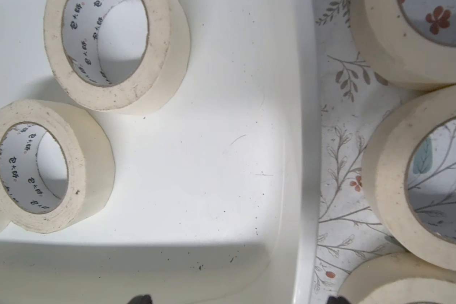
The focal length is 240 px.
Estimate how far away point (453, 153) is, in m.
0.187
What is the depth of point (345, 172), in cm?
20.5
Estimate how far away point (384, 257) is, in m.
0.199
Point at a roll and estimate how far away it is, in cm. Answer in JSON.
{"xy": [43, 210], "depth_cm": 24.1}
